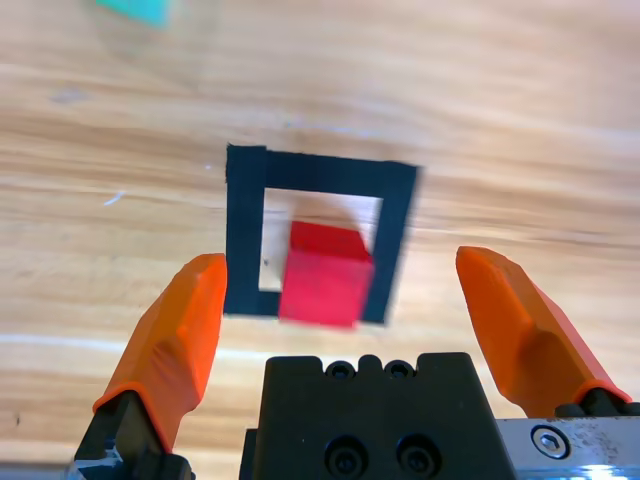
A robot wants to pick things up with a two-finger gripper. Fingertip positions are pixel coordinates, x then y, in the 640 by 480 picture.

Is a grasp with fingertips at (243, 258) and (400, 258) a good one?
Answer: Yes

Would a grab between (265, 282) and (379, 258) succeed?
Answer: Yes

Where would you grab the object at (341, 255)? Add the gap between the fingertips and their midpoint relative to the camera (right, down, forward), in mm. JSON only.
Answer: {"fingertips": [[263, 255], [374, 274]], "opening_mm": 63, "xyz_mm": [1, 12, 218]}

